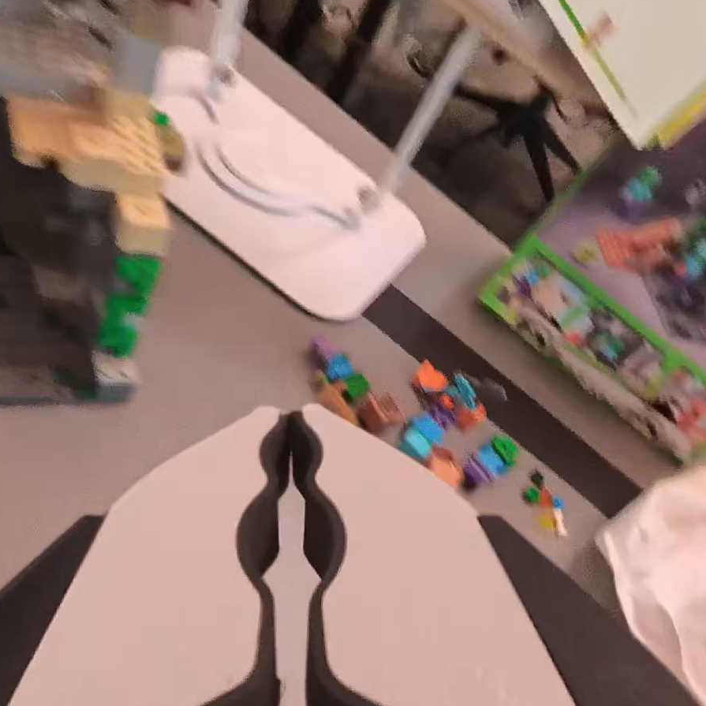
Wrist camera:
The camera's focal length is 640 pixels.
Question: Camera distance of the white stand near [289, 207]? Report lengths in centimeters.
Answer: Its depth is about 42.5cm.

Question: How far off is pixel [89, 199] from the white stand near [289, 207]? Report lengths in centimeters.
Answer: It comes to 20.2cm.

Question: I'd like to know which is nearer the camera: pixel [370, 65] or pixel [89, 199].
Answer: The closer one is pixel [89, 199].

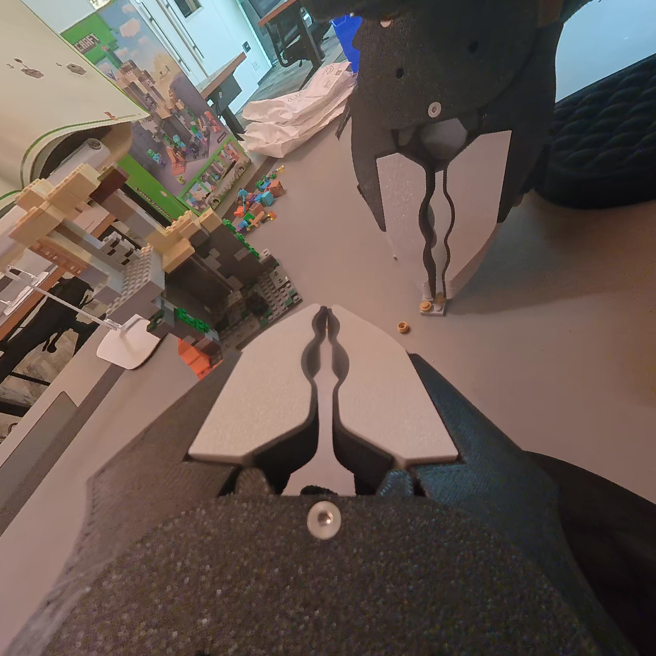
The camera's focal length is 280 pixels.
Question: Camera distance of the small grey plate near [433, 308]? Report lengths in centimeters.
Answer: Its depth is about 19.8cm.

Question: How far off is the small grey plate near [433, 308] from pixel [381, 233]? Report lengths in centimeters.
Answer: It comes to 11.0cm.

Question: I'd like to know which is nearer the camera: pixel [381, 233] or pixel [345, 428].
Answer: The closer one is pixel [345, 428].

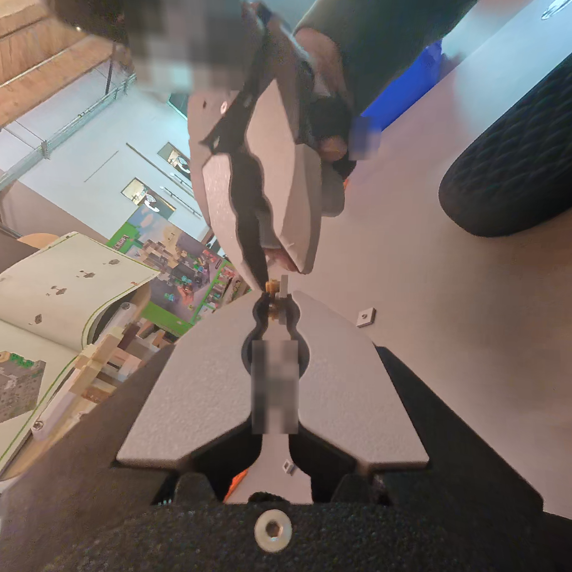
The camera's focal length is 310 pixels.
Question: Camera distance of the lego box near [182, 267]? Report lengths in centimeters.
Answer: Its depth is about 66.7cm.

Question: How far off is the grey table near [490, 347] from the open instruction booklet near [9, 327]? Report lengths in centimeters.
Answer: It comes to 56.1cm.

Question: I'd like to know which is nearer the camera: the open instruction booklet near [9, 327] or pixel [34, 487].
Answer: The closer one is pixel [34, 487].

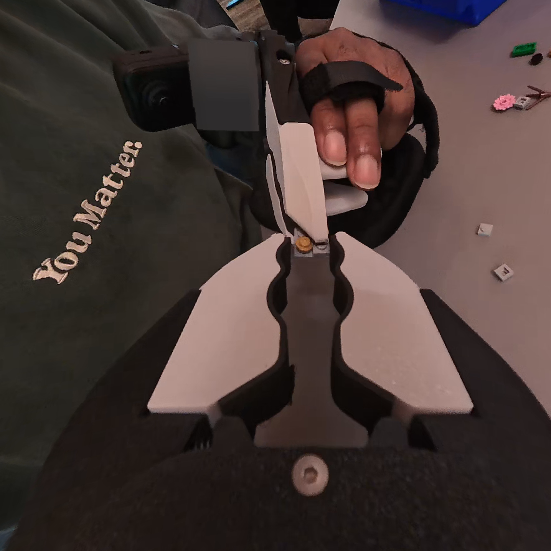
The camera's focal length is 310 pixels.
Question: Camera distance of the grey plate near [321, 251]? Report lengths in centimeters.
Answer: Its depth is about 14.0cm.

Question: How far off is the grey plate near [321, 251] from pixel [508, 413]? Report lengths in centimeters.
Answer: It comes to 9.4cm.

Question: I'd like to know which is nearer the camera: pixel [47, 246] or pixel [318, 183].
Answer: The closer one is pixel [318, 183].

